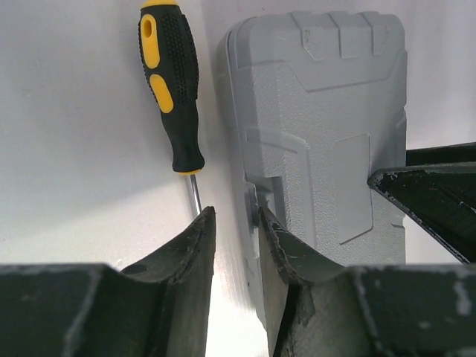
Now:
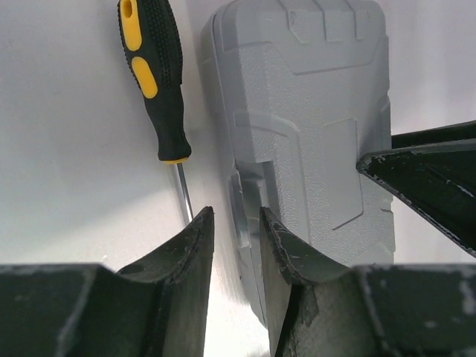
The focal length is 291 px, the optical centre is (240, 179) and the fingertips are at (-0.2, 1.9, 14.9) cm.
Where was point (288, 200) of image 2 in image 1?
[296, 215]
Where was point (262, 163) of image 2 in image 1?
[271, 178]
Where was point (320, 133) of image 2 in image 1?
[330, 149]
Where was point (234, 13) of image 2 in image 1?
[248, 33]
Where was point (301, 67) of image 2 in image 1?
[314, 84]
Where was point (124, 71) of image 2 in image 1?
[142, 85]
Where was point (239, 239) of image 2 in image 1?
[253, 250]
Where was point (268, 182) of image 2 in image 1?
[277, 196]
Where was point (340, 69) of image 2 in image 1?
[354, 85]
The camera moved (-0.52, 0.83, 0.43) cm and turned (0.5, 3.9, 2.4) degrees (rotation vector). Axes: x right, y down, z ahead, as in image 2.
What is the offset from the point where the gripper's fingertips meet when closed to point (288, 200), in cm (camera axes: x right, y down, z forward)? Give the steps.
In image 1: (296, 215)
Lens distortion: small
Without the rotation = (296, 215) rotated by (-0.5, -3.9, -2.4) degrees = (277, 215)
Parallax in y = 215 − 200 = 15 px
Pixels from centre = 215 − 179 = 36 px
Depth = (focal length × move down − pixels from centre × move ahead) / parallax = (291 × 0.83 − 36 × 0.43) / 15 = (241.53 − 15.48) / 15 = 226.05 / 15 = 15.1 cm
Right of the camera = (x − centre x) × depth / focal length = (288 − 240) × 15.1 / 291 = 2.5 cm
Down from the camera = (y − centre y) × depth / focal length = (200 − 179) × 15.1 / 291 = 1.1 cm
From the fingertips = (right, down, depth) − fingertips = (2.5, 1.1, 15.1) − (-0.2, 1.9, 14.9) = (2.7, -0.8, 0.2) cm
Is that point where the fingertips would close? maybe
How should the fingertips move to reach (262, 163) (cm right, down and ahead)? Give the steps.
In image 1: (271, 178)
Lens distortion: small
Without the rotation = (271, 178) rotated by (-0.5, -3.9, -2.4) degrees = (251, 180)
Parallax in y = 180 − 163 = 17 px
Pixels from centre = 180 − 179 = 1 px
Depth = (focal length × move down − pixels from centre × move ahead) / parallax = (291 × 0.83 − 1 × 0.43) / 17 = (241.53 − 0.43) / 17 = 241.1 / 17 = 14.2 cm
Right of the camera = (x − centre x) × depth / focal length = (262 − 240) × 14.2 / 291 = 1.1 cm
Down from the camera = (y − centre y) × depth / focal length = (163 − 179) × 14.2 / 291 = -0.8 cm
From the fingertips = (right, down, depth) − fingertips = (1.1, -0.8, 14.2) − (-0.2, 1.9, 14.9) = (1.3, -2.7, -0.7) cm
Is that point where the fingertips would close? no
